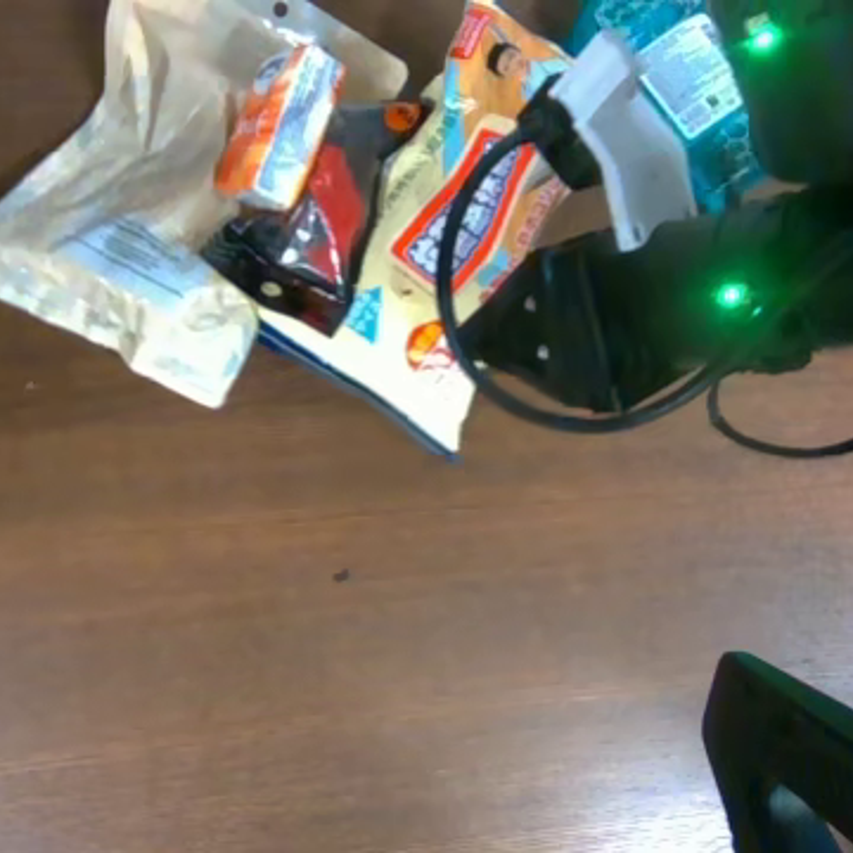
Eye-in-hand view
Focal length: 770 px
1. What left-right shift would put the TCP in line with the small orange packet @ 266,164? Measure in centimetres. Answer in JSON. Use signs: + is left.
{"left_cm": 3.1}
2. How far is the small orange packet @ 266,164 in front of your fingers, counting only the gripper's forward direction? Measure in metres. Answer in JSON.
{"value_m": 0.307}
